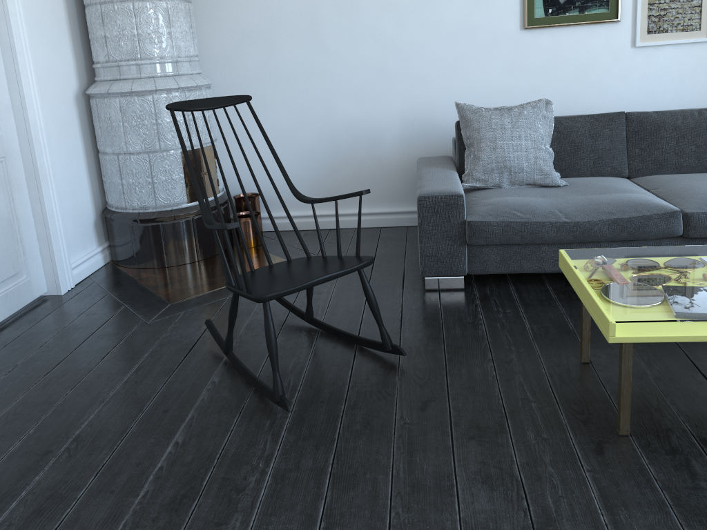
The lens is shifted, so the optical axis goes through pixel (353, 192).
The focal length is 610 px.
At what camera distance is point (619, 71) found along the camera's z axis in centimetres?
370

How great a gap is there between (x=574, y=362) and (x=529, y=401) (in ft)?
1.06

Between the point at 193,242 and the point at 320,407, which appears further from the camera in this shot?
the point at 193,242

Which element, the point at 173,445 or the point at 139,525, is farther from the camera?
the point at 173,445

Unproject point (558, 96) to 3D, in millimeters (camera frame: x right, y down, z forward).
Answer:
(1271, -594, 3775)

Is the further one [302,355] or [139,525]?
[302,355]

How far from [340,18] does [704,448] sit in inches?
117

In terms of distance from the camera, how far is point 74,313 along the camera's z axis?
2.97 metres

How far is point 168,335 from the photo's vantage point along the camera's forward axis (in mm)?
2656

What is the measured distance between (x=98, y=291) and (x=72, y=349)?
27.5 inches

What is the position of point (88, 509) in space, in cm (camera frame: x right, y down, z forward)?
(-71, 85, 164)

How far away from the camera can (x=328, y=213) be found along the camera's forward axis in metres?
4.08

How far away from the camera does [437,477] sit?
5.47 ft

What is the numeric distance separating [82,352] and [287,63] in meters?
2.14

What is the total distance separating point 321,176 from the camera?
405 centimetres

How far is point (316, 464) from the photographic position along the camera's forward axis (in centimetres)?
175

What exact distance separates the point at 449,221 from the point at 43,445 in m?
1.82

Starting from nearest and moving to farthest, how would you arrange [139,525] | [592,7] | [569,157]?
[139,525], [569,157], [592,7]

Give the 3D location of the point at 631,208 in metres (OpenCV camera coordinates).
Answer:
(1.27, 0.07, 2.78)

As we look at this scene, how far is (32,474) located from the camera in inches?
70.7

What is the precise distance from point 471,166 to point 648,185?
937mm

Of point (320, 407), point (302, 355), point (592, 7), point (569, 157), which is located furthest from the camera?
point (592, 7)

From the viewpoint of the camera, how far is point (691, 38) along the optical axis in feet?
11.8
